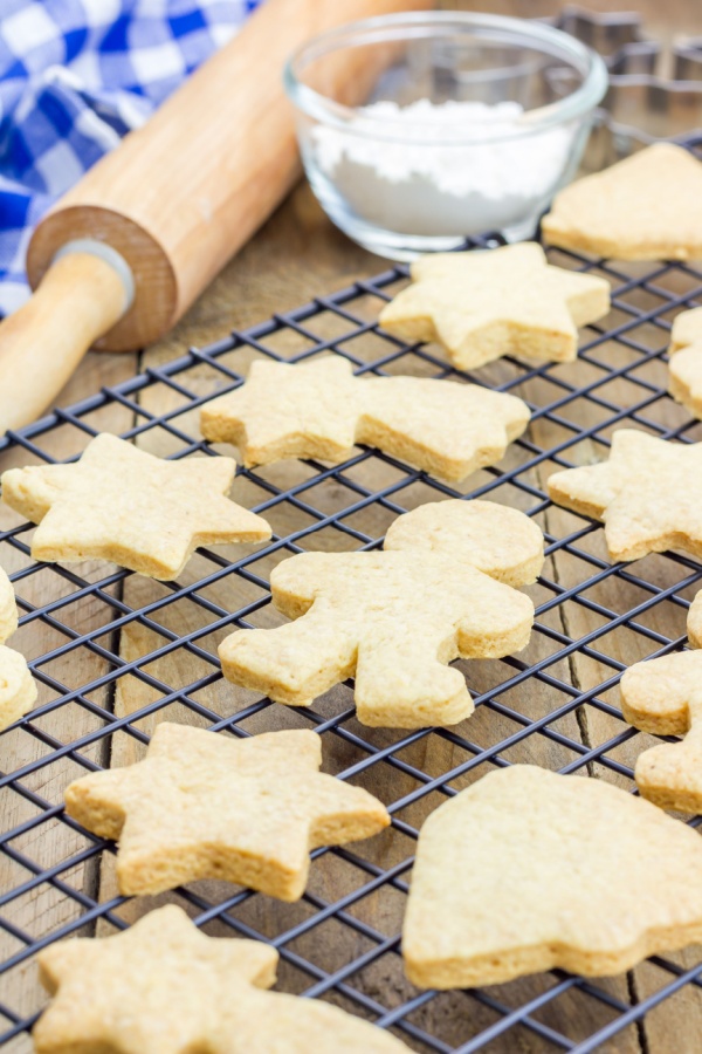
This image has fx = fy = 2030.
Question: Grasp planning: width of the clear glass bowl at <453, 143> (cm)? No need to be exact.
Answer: Approx. 10 centimetres.

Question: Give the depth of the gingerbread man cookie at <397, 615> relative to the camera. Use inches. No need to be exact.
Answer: Approx. 20 inches.

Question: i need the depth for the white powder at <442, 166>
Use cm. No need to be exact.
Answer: Approx. 67 centimetres.

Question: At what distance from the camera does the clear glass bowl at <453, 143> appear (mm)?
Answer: Approx. 656 millimetres.

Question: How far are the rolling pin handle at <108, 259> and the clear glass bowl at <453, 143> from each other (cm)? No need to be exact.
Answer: Approx. 12 centimetres.

